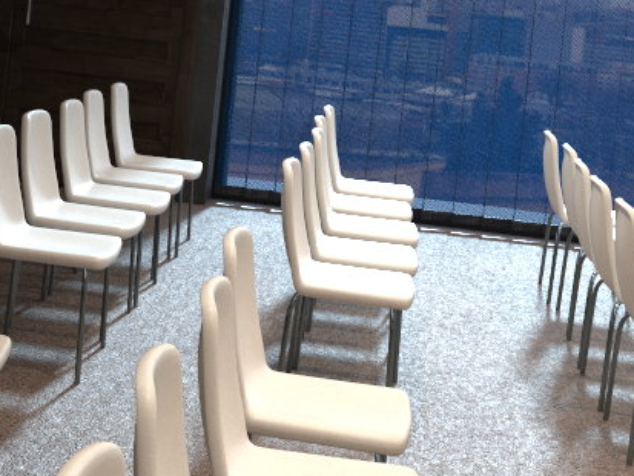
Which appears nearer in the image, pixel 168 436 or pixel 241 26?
pixel 168 436

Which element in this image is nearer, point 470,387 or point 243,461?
point 243,461

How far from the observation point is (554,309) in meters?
7.44

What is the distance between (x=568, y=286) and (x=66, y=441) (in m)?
4.11

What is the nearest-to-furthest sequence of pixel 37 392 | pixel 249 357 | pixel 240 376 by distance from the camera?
pixel 240 376
pixel 249 357
pixel 37 392

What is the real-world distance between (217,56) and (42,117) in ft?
10.4

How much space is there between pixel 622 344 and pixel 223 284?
13.2 ft

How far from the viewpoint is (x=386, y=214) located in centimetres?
695

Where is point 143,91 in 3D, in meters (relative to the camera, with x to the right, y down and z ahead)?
(-1.19, -0.99, 9.22)

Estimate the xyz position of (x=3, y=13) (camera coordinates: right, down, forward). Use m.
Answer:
(-2.17, -1.53, 9.13)

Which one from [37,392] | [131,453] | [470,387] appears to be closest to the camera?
[131,453]

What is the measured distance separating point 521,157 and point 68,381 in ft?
15.7

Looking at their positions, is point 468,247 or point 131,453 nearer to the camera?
point 131,453

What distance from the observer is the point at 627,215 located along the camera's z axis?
5.15 m

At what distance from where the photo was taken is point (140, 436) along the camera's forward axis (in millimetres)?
2371

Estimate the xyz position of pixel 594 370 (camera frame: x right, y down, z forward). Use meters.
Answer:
(1.23, 0.57, 6.33)

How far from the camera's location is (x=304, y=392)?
3941mm

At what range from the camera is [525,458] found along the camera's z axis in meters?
5.08

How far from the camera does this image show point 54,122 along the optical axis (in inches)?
366

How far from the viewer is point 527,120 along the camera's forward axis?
9263 millimetres

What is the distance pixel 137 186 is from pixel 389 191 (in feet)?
5.12

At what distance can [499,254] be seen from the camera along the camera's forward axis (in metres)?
8.79

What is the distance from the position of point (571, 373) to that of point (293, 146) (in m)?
3.62
